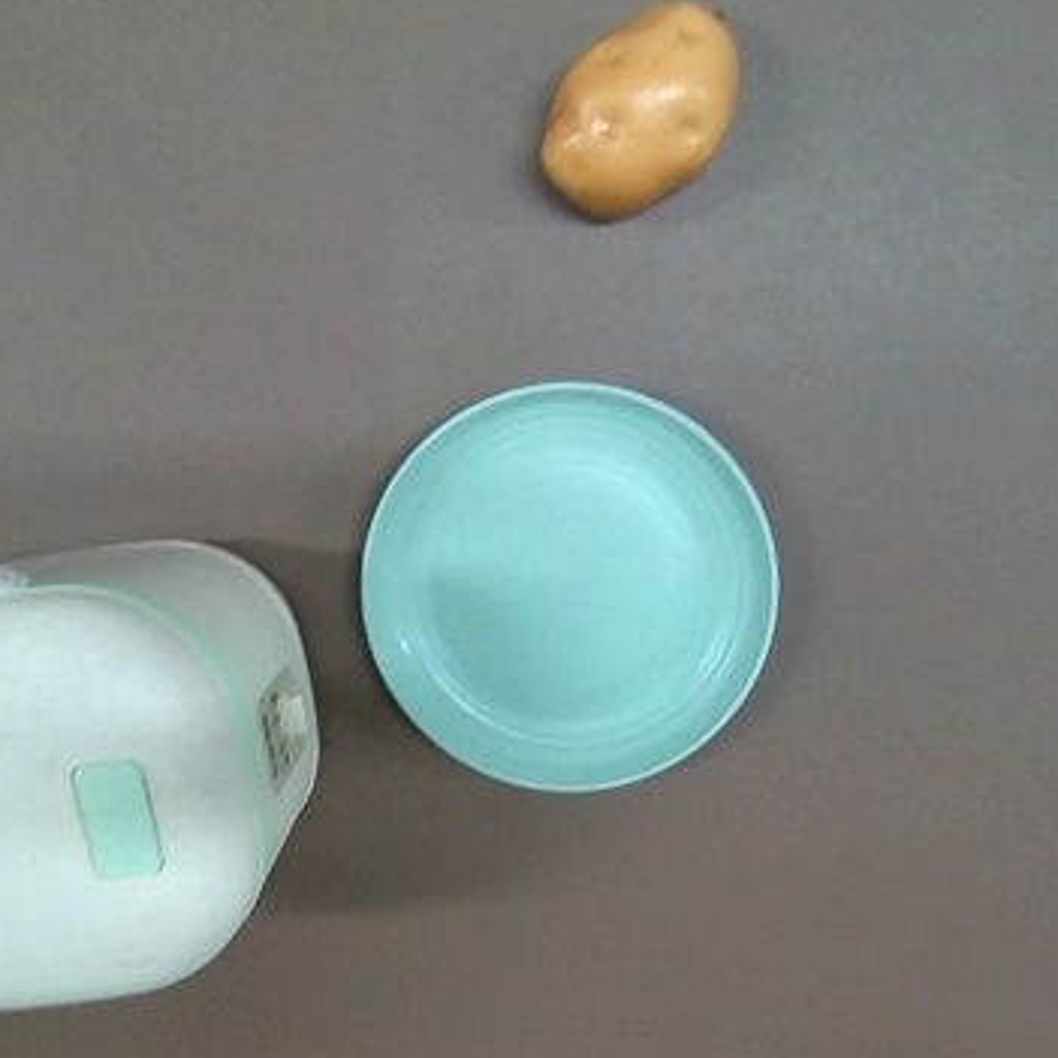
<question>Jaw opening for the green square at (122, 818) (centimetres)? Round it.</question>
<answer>3</answer>
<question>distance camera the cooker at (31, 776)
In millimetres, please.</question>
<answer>415</answer>
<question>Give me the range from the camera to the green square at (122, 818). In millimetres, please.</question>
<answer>419</answer>
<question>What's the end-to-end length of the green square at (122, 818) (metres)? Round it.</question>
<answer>0.05</answer>
